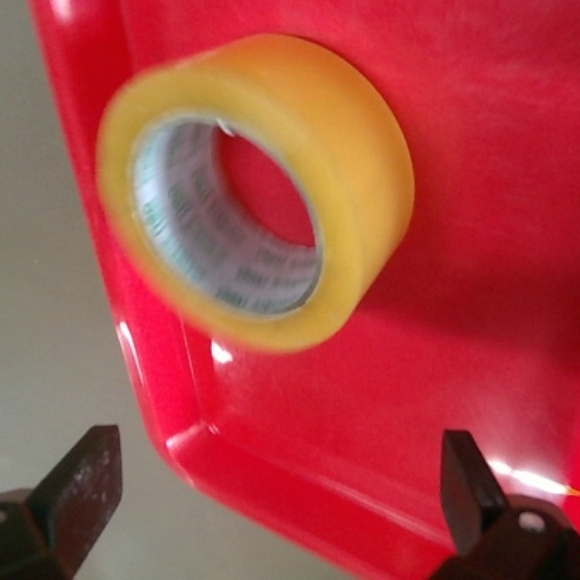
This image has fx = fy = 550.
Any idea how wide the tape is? About 119 mm
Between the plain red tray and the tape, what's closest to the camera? The plain red tray
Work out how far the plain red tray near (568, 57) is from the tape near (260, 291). About 141 mm
